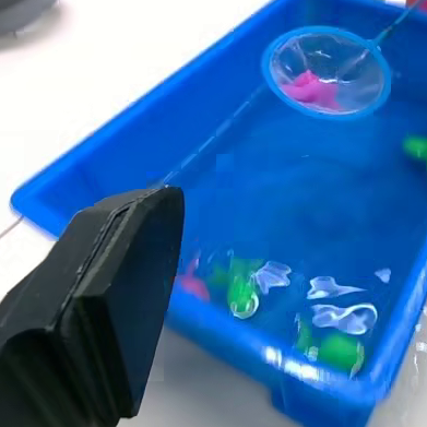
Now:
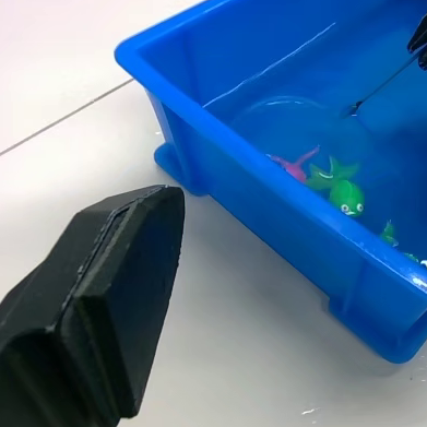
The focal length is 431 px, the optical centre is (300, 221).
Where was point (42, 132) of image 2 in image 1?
out of view
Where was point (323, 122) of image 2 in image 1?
[238, 212]
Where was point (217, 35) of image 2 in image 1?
[117, 152]
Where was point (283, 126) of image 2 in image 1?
[199, 223]
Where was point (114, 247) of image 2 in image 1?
on the gripper
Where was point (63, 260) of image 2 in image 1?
on the gripper
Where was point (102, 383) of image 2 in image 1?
on the gripper
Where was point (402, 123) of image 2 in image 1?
[313, 200]
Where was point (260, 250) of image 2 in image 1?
[194, 357]
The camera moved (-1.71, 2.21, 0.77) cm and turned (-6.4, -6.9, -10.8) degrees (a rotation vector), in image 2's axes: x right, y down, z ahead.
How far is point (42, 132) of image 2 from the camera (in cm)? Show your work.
Same point in image 1: out of view, so can't triangulate
Depth by eye: about 29.5 cm
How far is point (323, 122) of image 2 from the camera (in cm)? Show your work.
Same point in image 1: (238, 212)
Lens distortion: small
Without the rotation = (238, 212) rotated by (6.4, 6.9, 10.8) degrees = (297, 157)
Disparity in y = 157 - 122 = 35 px
Pixels from centre = 157 - 221 = -64 px
Depth = (focal length * move down - pixels from centre * move ahead) / disparity = (431 * 2.21 - (-64) * 0.77) / 35 = (952.51 - (-49.28)) / 35 = 1001.79 / 35 = 28.6 cm
